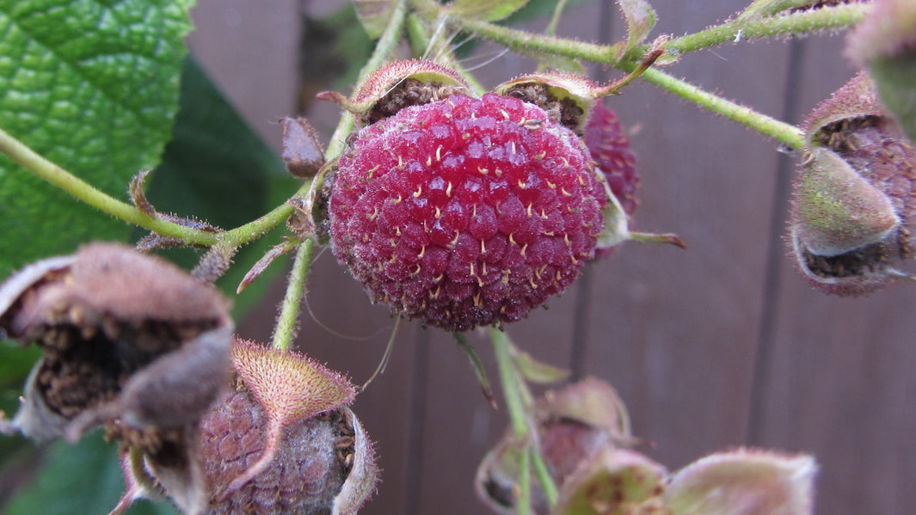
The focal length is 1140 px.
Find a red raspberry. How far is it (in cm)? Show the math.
Location: (467, 209)
Opposite edges: (330, 218), (604, 201)
Size in the image = sqrt((604 - 330)**2 + (218 - 201)**2) = 275 px
Physical size ~ 1.9 cm
Distance from the camera = focal length * physical size / size in the image = 1140 * 1.9 / 275 = 7.9 cm
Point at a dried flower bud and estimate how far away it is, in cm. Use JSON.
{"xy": [107, 346], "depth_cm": 6.7}
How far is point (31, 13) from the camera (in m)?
0.090
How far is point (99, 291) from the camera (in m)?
0.062
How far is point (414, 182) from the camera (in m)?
0.078
